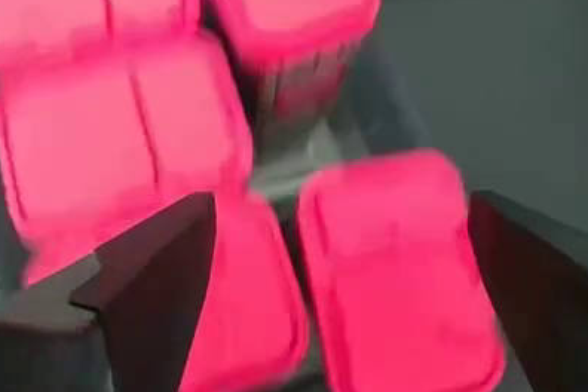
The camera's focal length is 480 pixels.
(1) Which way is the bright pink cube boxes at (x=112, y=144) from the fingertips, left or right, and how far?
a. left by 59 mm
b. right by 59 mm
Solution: a
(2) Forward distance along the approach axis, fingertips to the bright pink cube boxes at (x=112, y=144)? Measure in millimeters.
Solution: 23 mm.
